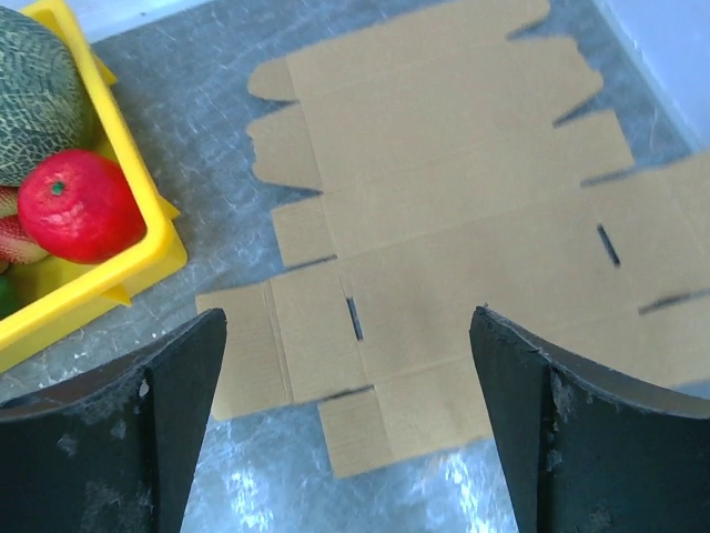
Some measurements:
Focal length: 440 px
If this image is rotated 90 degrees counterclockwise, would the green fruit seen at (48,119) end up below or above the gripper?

Below

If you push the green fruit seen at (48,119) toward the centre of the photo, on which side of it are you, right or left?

Left

